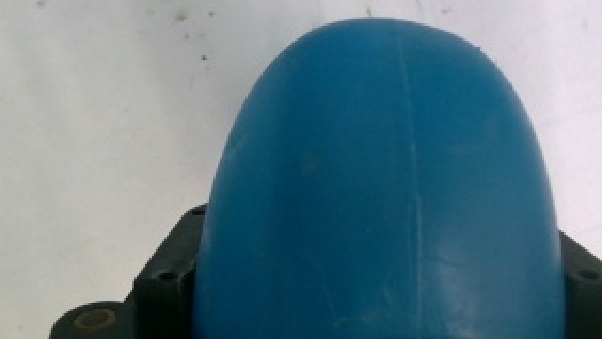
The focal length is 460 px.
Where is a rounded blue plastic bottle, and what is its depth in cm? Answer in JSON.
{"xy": [381, 239], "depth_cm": 6.8}
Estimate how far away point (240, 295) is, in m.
0.07
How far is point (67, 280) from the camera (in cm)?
27.2
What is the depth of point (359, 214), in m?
0.07
